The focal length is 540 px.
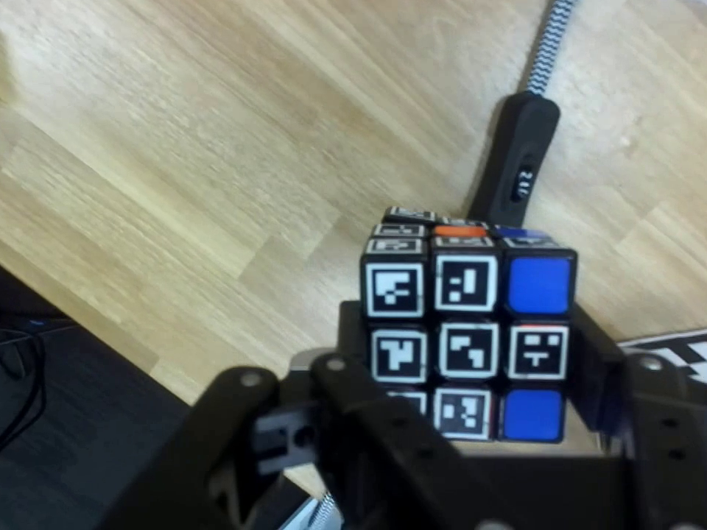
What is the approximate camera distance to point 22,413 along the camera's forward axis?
1.020m

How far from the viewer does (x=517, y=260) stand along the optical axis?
0.445ft

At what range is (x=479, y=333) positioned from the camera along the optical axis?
13.8 cm

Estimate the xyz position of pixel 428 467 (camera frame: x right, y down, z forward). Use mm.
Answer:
(12, 31, 84)

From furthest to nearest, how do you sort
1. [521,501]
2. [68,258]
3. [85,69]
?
[68,258], [85,69], [521,501]

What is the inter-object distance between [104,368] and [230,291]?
3.111ft

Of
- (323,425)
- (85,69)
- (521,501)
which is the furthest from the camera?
(85,69)

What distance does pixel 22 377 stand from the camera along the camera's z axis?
3.472 feet

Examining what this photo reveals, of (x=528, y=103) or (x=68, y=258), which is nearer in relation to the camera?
(x=528, y=103)

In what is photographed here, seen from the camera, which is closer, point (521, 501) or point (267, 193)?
point (521, 501)

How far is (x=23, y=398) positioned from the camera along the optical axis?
107.3 cm

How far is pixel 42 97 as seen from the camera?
0.215 metres

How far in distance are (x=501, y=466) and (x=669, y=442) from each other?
0.028 meters

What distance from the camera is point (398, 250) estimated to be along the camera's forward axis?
140 millimetres

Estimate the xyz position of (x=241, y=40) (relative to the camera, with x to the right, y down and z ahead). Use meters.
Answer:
(-0.042, -0.085, 0.204)

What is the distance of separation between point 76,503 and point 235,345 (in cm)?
115.4

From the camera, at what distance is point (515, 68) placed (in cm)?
20.1

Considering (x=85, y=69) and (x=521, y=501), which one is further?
(x=85, y=69)

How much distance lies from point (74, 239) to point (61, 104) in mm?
55

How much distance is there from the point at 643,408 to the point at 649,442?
0.44 inches

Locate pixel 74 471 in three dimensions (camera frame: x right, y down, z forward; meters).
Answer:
(-0.577, 0.428, 1.128)

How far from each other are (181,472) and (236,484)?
1.2 centimetres

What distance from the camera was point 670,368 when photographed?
122 mm
